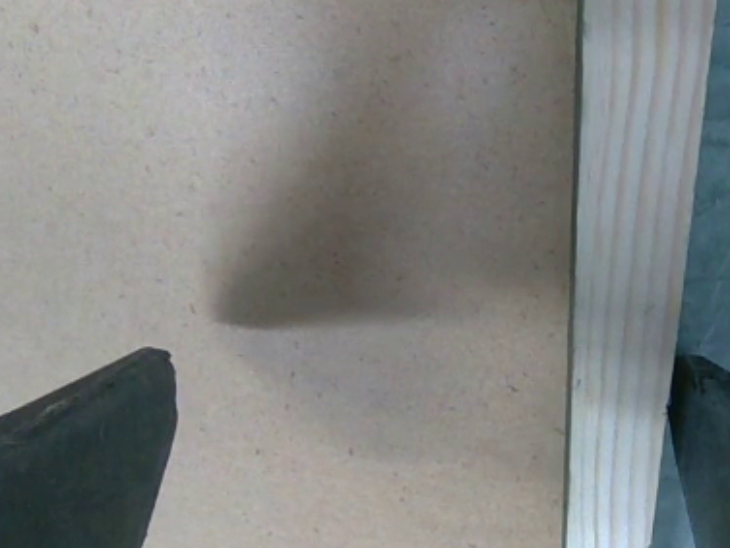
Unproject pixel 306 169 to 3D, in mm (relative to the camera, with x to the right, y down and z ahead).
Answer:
(-10, -18, 147)

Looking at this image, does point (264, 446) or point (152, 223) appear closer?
point (152, 223)

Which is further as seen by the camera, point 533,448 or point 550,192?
point 533,448

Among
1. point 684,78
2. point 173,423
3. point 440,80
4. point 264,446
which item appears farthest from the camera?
point 264,446

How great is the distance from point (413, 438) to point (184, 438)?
57mm

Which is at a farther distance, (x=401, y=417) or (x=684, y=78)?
(x=401, y=417)

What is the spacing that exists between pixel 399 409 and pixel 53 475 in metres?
0.077

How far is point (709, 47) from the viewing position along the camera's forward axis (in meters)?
0.113

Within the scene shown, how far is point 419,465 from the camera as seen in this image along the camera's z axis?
177mm

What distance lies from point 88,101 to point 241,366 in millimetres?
60

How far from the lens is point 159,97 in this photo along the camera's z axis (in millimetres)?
150

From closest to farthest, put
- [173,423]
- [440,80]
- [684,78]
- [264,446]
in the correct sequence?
[684,78] < [440,80] < [173,423] < [264,446]

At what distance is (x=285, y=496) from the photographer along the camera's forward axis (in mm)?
197

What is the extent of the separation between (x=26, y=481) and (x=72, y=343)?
94 millimetres

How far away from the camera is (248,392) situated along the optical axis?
0.598ft

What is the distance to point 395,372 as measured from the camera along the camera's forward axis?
0.543ft

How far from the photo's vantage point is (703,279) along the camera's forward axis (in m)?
0.135

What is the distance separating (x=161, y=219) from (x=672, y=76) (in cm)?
9.9

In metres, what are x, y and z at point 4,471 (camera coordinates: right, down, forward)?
(-0.039, 0.022, 0.097)

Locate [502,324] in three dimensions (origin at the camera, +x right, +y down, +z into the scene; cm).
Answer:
(2.5, 0.9, 15.0)

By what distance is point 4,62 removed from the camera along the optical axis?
158 mm

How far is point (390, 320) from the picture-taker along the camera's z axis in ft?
0.521
